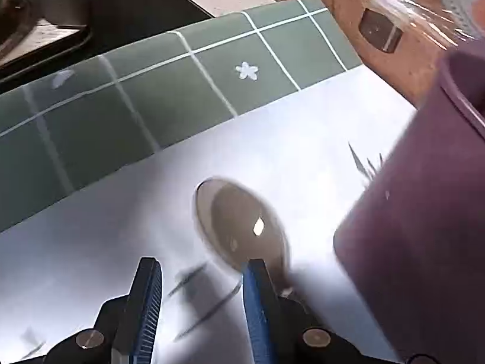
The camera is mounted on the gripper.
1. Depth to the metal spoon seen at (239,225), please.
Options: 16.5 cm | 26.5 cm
16.5 cm
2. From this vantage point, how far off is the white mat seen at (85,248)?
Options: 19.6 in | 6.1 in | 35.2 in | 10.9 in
6.1 in
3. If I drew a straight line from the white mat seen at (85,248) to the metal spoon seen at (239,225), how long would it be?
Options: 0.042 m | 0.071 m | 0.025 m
0.071 m
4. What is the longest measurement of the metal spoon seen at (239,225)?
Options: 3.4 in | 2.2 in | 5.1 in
2.2 in
